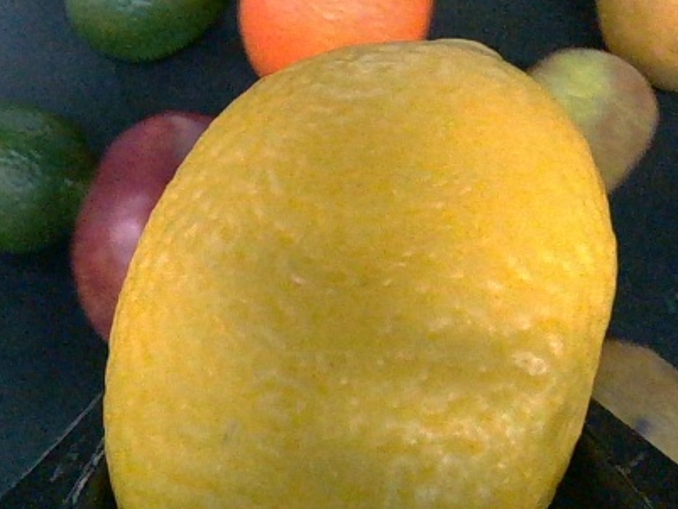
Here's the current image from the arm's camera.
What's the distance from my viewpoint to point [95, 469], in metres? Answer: Its depth is about 0.071 m.
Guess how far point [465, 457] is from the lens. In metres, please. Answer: That's 0.067 m.
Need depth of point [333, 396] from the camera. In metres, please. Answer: About 0.066 m.
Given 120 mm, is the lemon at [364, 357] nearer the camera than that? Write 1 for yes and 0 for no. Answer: 1
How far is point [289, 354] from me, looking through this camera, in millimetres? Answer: Estimated at 66 mm.
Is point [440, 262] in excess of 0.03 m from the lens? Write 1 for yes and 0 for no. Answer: 1
